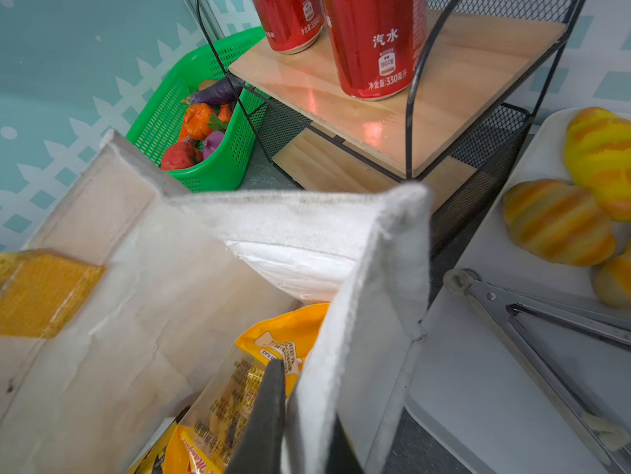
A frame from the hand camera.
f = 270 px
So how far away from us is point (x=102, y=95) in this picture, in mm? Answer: 505 millimetres
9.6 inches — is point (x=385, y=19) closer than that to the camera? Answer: yes
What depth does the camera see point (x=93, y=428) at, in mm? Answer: 154 millimetres
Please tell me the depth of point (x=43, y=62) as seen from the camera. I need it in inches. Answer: 16.7 inches
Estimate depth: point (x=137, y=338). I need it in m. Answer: 0.161 metres
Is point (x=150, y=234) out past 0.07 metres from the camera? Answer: yes
